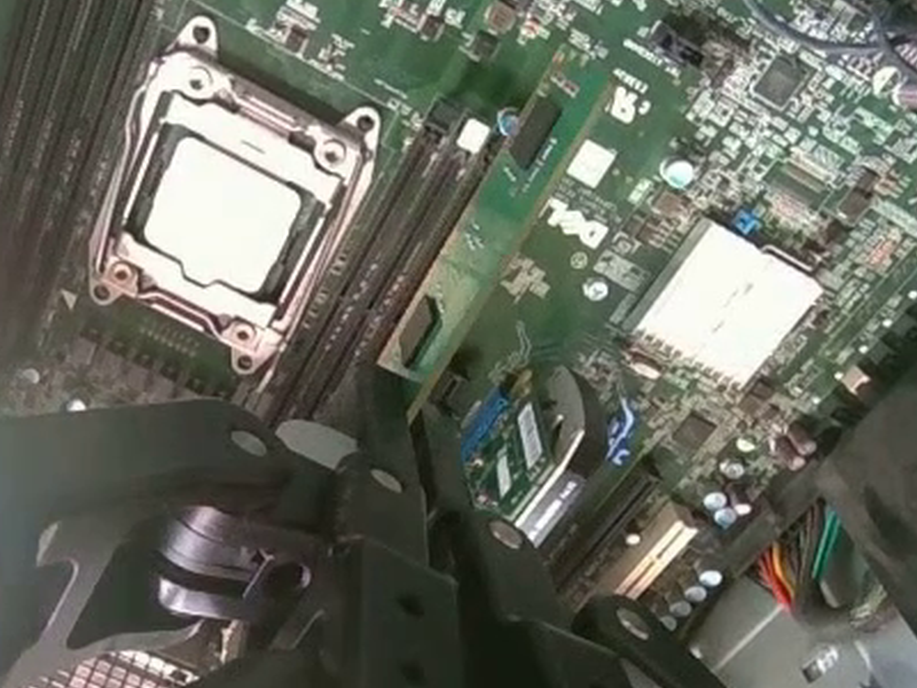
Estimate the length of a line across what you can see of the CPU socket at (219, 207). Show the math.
Actual span ≈ 8.1 cm
Opposite edges: (166, 312), (275, 97)
Span in pixels = √((275 − 166)² + (312 − 97)²) = 241 px
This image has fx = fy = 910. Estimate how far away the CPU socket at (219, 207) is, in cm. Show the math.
Depth = focal length × actual span / span in pixels = 910 × 8.1 / 241 = 30.6 cm
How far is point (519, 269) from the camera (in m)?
0.30
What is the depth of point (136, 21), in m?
0.27
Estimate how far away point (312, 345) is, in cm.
32.1
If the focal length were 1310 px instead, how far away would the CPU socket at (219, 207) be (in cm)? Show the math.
Depth = focal length × actual span / span in pixels = 1310 × 8.1 / 241 = 44.0 cm
